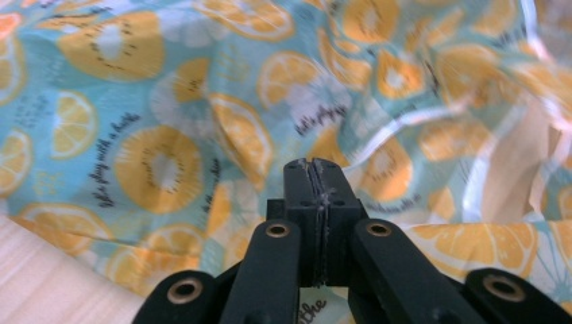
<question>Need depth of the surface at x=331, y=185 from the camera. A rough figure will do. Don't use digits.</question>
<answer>Eighty-eight millimetres</answer>
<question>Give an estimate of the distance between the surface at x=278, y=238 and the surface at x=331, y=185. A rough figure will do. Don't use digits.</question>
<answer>Twenty-nine millimetres</answer>
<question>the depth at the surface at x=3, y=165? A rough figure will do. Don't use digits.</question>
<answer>One hundred twenty-four millimetres</answer>
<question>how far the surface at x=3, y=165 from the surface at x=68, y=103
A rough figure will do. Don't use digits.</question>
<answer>Forty-five millimetres</answer>
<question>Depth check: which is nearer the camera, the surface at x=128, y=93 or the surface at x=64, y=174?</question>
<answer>The surface at x=64, y=174</answer>
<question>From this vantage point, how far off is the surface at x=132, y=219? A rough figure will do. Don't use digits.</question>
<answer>One hundred forty-six millimetres</answer>
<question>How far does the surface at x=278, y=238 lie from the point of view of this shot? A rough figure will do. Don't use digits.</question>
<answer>Sixty-seven millimetres</answer>
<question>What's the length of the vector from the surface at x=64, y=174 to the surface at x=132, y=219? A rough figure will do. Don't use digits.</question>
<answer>Thirty-eight millimetres</answer>
